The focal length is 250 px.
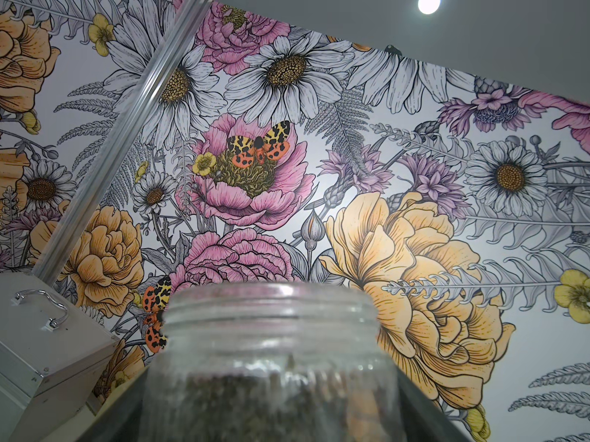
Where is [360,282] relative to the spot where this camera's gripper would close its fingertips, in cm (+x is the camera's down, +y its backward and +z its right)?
(5.1, -36.7, 12.5)

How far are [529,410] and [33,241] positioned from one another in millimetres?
1005

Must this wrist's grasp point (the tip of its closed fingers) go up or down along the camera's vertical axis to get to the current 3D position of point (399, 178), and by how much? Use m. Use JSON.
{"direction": "up", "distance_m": 0.129}

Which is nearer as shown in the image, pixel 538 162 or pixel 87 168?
pixel 538 162

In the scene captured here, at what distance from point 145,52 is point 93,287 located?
55.2 cm

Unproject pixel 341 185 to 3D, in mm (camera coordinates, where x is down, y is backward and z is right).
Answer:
(-65, -509, 90)

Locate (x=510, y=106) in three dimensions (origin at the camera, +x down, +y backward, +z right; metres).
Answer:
(-0.190, -0.488, 0.382)

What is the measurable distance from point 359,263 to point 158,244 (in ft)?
1.465

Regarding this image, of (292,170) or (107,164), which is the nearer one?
(292,170)

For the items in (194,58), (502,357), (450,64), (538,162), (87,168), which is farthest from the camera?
(194,58)

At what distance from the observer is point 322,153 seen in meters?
0.532

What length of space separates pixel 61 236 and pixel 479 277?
2.971 ft

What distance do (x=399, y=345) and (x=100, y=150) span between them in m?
0.775

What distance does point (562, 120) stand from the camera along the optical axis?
1.537ft

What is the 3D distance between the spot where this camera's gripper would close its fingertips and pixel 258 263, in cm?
41.5

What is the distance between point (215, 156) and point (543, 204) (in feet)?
2.029

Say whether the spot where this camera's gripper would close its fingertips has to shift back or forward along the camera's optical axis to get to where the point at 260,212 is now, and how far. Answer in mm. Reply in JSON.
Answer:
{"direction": "forward", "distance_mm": 434}

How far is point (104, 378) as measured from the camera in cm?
50.3

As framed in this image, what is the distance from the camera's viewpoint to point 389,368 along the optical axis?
2.91 inches

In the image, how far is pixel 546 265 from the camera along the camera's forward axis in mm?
422

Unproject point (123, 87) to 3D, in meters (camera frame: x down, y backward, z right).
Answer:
(-0.304, -0.582, -0.421)

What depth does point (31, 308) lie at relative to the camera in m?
0.389

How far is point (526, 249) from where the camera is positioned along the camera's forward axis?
431 millimetres

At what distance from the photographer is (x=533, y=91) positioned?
0.489 meters

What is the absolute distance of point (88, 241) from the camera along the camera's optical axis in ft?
1.935

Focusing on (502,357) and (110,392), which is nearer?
(502,357)

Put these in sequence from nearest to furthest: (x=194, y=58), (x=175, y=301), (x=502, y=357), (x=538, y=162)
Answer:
1. (x=175, y=301)
2. (x=502, y=357)
3. (x=538, y=162)
4. (x=194, y=58)
